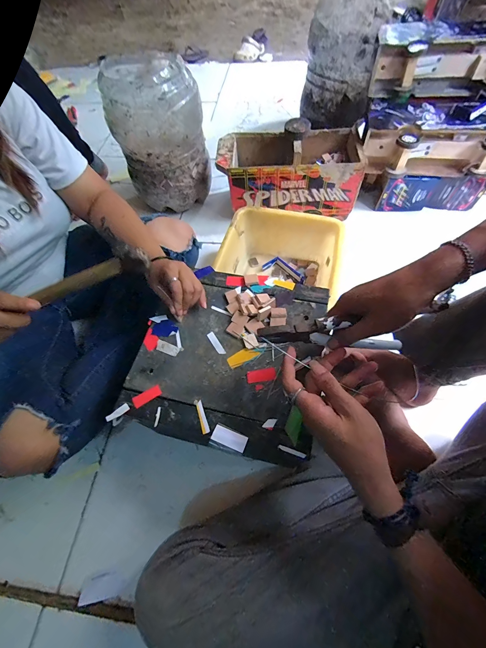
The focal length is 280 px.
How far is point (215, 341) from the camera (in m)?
0.435
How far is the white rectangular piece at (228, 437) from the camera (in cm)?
36.1
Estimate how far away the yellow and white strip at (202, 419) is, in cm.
38.4
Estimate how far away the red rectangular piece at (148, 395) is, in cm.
40.1
